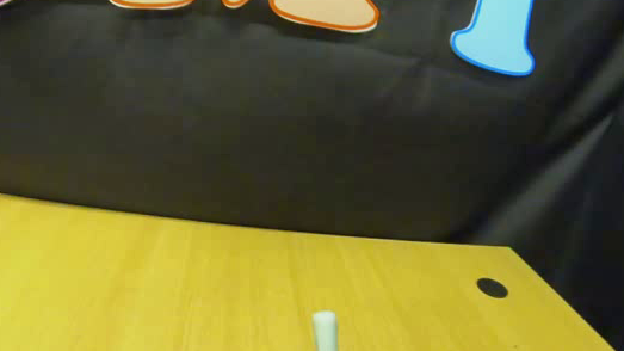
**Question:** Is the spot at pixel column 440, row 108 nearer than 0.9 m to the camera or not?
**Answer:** Yes

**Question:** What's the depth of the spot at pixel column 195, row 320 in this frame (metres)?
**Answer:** Approximately 0.377 m

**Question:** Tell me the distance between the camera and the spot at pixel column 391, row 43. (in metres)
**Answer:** Approximately 0.494 m

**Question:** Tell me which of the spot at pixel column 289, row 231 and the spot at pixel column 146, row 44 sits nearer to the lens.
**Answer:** The spot at pixel column 146, row 44

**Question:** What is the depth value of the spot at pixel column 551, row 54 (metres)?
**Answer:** Approximately 0.533 m

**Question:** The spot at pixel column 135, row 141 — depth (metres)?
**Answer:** Approximately 0.495 m

